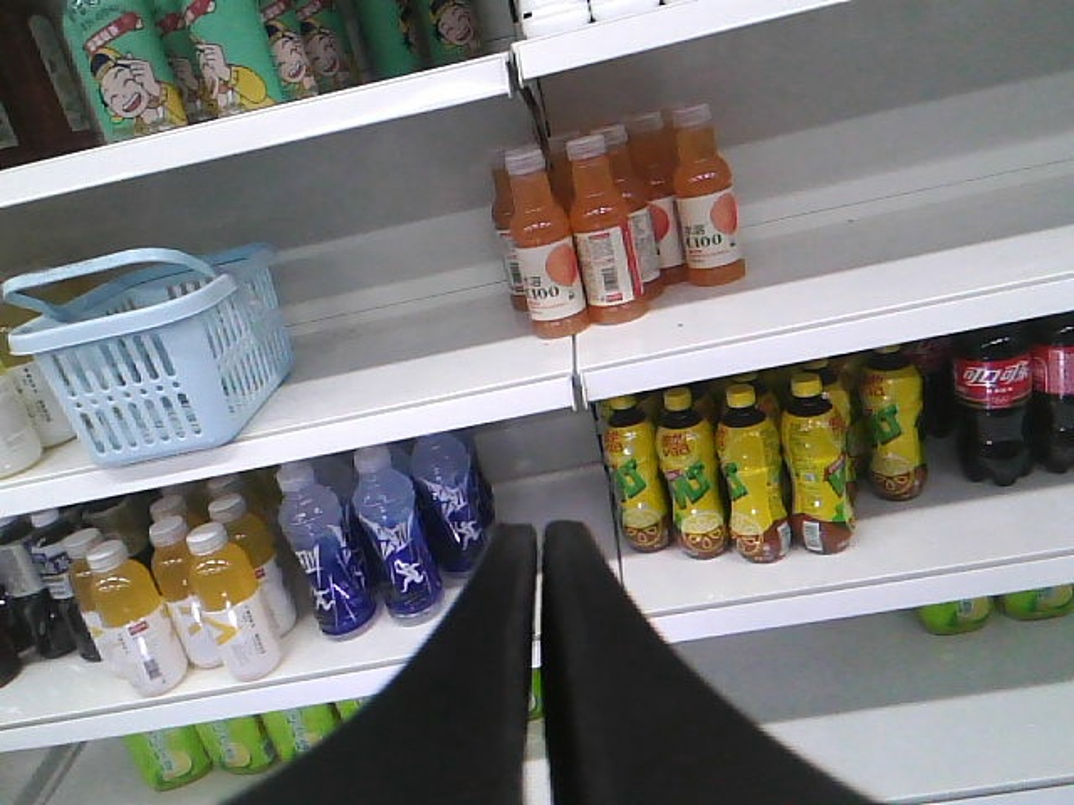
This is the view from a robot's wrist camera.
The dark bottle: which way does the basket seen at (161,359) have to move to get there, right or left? right
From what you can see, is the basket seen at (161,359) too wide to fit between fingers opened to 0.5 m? no
